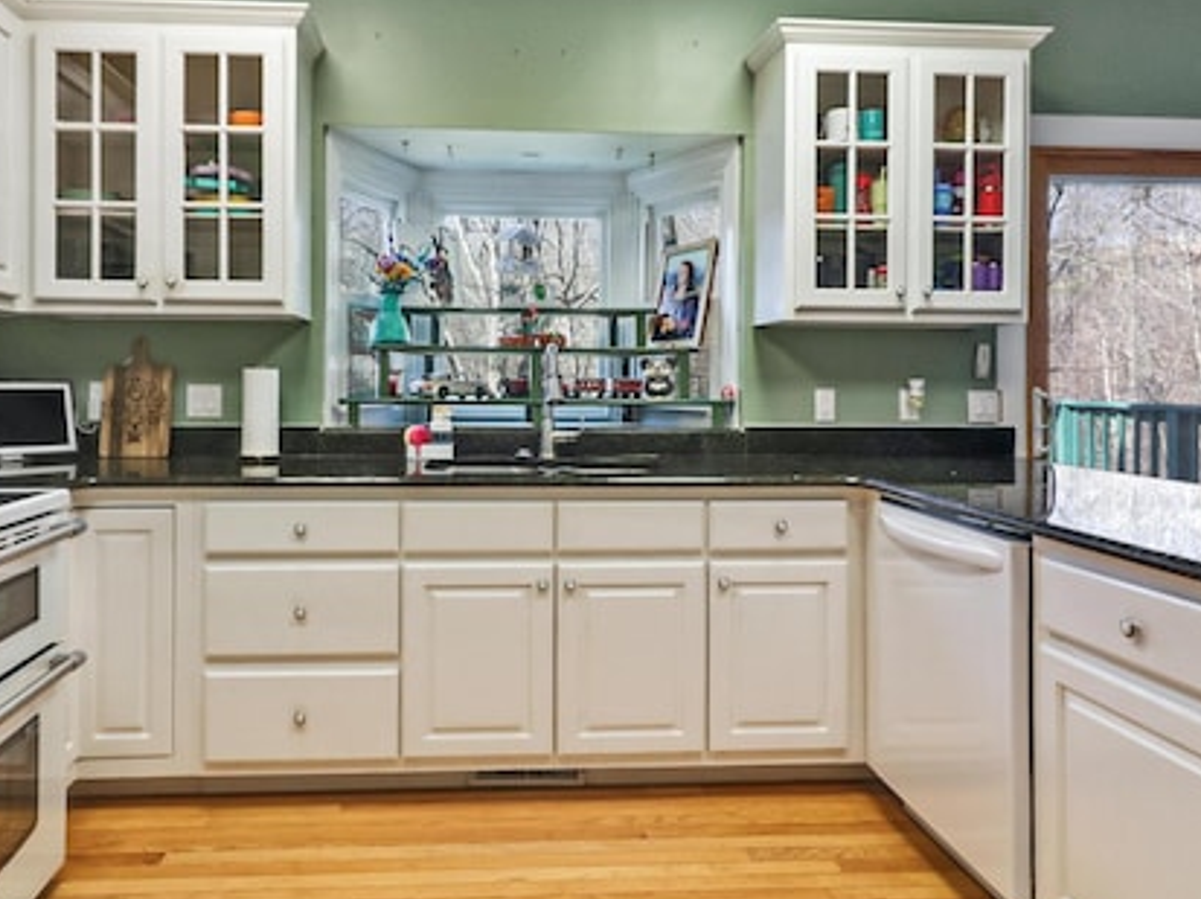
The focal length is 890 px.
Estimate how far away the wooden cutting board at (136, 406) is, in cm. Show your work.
Endpoints: (142, 336), (133, 461)
Actual size ≈ 39.6 cm
Size in pixels = sqrt((142 - 133)^2 + (461 - 336)^2) = 125 px
Depth = focal length * actual size / size in pixels = 890 * 39.6 / 125 = 282.0 cm
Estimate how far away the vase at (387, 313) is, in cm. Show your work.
Endpoints: (389, 288), (389, 345)
Actual size ≈ 19.6 cm
Size in pixels = 345 - 288 = 57 px
Depth = focal length * actual size / size in pixels = 890 * 19.6 / 57 = 306.0 cm
